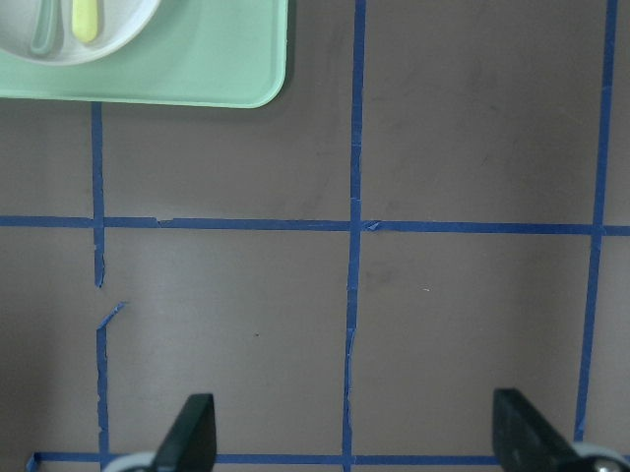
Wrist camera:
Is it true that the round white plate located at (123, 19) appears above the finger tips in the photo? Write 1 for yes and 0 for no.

1

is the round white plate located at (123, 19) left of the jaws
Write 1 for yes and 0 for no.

1

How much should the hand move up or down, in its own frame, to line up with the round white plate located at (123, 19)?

up 228 millimeters

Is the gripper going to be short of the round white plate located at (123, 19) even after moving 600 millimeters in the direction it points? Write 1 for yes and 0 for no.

0

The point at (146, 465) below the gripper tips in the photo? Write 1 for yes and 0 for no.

1

